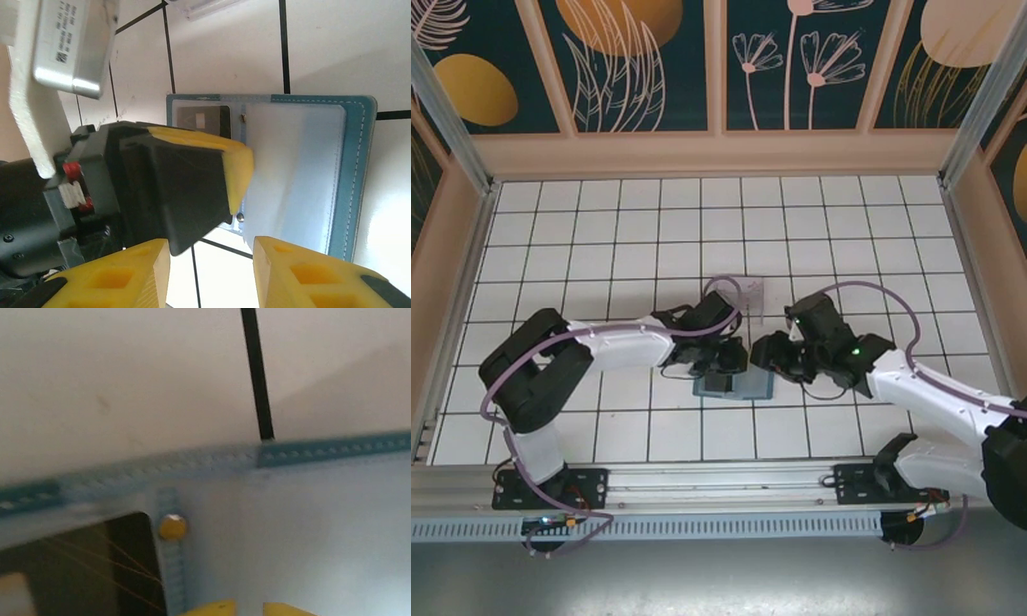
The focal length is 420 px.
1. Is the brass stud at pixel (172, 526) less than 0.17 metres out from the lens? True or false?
True
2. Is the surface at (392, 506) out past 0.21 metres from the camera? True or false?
False
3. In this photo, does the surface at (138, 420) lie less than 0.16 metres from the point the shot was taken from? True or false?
True
